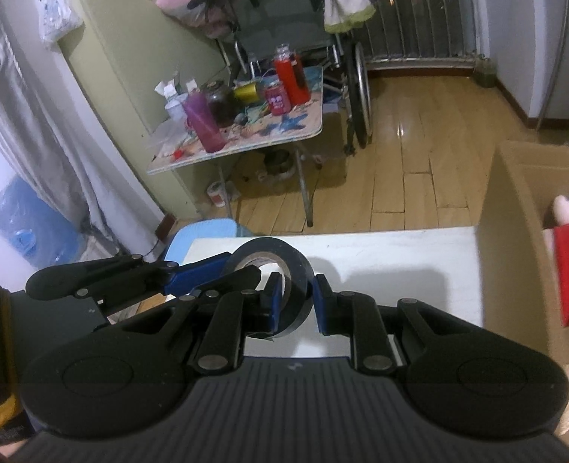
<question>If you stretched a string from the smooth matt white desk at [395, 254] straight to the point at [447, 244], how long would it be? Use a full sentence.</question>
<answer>The straight-line distance between the smooth matt white desk at [395, 254] and the point at [447, 244] is 5.9 centimeters.</answer>
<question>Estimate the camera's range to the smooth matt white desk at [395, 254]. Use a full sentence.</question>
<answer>The smooth matt white desk at [395, 254] is at a depth of 27.9 centimeters.</answer>
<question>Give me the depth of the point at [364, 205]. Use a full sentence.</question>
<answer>Looking through the camera, the point at [364, 205] is about 110.2 centimeters away.</answer>
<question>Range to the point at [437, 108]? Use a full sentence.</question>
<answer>The camera is separated from the point at [437, 108] by 139.2 centimeters.</answer>
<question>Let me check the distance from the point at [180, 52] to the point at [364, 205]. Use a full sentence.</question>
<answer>The distance separating the point at [180, 52] and the point at [364, 205] is roughly 109.3 centimeters.</answer>
